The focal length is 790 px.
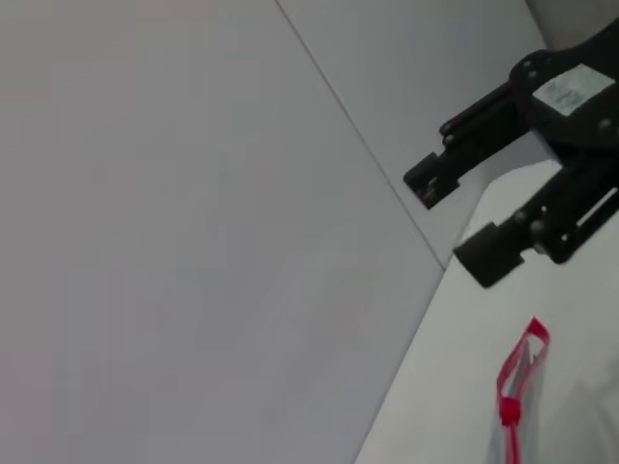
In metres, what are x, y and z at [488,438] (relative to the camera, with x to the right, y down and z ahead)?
(0.110, 0.127, 0.489)

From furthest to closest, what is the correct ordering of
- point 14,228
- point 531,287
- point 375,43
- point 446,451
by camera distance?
point 375,43 > point 531,287 > point 446,451 > point 14,228

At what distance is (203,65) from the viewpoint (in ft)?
1.782

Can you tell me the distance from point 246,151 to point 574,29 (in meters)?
0.616

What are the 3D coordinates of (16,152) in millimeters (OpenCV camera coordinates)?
(-156, -42, 422)

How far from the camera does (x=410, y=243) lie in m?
0.687

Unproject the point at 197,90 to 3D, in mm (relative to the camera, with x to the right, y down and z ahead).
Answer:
(-76, -95, 534)

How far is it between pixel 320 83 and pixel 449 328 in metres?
0.219

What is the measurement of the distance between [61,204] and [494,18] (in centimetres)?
63.1

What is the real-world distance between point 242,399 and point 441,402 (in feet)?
0.457

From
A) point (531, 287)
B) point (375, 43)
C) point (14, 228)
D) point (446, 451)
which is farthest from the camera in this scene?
point (375, 43)

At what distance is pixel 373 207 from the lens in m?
0.657

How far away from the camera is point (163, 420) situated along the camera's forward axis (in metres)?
0.454

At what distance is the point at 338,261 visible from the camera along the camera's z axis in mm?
607

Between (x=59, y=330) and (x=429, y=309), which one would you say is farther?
(x=429, y=309)

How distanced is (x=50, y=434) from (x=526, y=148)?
65.0 centimetres

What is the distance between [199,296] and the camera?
49.4 centimetres

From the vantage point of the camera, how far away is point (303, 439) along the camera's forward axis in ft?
1.754

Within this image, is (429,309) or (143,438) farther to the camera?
(429,309)

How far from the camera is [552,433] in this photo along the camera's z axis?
464mm

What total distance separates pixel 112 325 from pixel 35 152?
0.104m

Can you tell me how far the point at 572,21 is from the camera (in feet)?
3.284

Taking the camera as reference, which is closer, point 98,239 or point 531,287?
point 98,239
